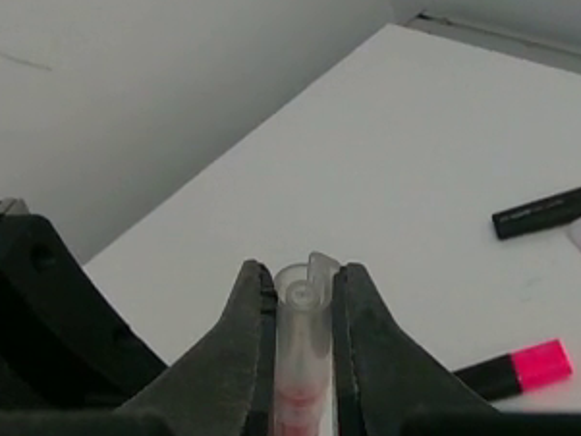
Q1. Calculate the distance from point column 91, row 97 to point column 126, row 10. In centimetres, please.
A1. 9.2 cm

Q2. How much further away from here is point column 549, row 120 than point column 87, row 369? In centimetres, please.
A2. 44.3 cm

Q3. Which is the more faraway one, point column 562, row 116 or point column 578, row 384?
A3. point column 562, row 116

